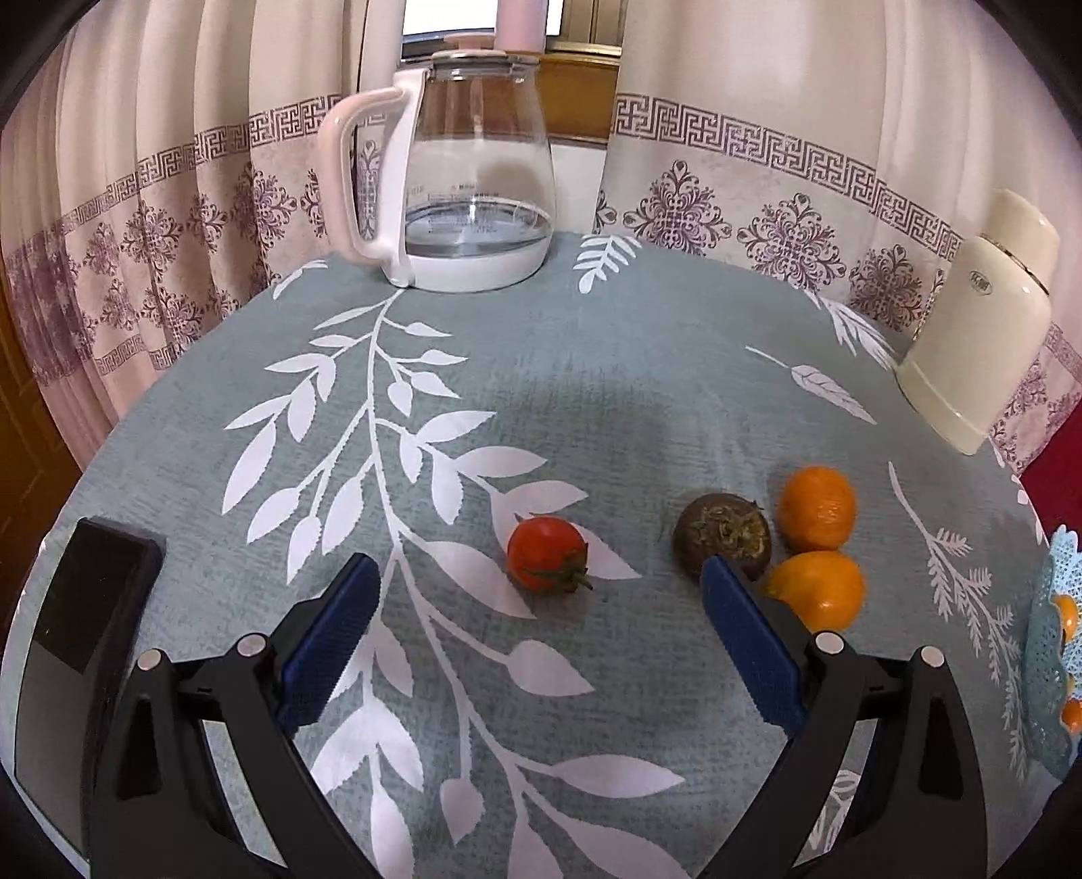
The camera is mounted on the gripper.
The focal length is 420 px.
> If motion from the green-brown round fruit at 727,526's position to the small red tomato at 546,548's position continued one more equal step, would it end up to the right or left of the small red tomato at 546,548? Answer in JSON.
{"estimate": "left"}
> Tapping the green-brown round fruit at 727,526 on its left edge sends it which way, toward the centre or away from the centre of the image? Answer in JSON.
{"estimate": "away from the centre"}
